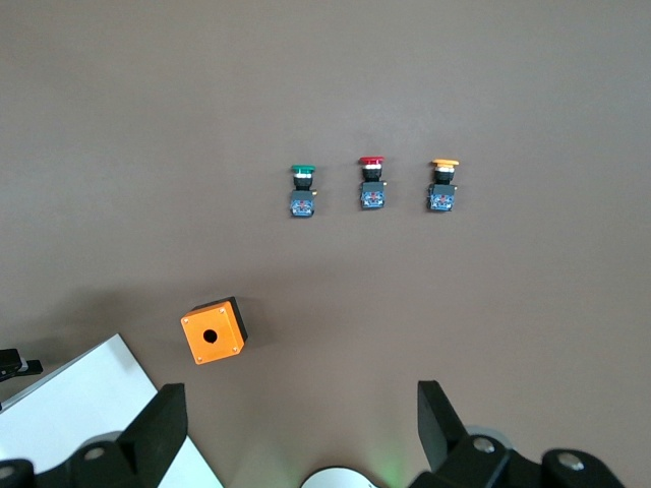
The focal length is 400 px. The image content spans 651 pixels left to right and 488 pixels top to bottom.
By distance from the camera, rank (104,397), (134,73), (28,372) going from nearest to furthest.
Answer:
(104,397) < (134,73) < (28,372)

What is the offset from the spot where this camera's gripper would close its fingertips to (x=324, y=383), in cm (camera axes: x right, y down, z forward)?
(0.6, 18.0, 51.6)

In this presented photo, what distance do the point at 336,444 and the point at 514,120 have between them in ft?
2.04

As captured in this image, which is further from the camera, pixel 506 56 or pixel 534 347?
pixel 534 347

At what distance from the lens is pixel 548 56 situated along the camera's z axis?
591 mm

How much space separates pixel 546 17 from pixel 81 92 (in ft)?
2.37

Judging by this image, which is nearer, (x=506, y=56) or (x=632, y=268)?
(x=506, y=56)

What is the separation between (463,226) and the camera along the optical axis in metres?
0.63

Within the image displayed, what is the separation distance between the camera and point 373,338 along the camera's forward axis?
66.6 centimetres

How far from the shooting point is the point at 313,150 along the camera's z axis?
24.41 inches

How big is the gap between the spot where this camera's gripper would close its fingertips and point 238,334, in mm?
480

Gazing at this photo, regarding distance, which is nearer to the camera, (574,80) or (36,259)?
(574,80)

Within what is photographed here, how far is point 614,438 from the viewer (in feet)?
2.25

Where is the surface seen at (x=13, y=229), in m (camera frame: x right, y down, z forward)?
(-0.522, -0.027, 0.648)

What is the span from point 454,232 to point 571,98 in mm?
269

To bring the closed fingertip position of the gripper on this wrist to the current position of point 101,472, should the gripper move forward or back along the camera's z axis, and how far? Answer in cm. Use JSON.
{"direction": "back", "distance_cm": 6.8}

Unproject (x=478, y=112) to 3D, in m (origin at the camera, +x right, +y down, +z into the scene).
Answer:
(0.234, -0.206, 0.606)

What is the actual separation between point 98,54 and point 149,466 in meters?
0.68

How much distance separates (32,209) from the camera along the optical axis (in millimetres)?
642

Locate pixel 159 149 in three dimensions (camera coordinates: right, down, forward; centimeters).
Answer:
(-26.8, -15.3, 62.4)

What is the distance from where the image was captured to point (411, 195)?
2.060 ft

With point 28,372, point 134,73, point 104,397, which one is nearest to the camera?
point 104,397

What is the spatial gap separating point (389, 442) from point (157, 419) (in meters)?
0.66

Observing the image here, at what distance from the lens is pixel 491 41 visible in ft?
1.93

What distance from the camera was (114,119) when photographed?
0.62 metres

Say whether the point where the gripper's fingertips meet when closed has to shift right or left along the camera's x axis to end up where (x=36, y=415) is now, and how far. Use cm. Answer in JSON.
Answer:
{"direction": "left", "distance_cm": 32.6}

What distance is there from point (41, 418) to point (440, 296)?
22.47 inches
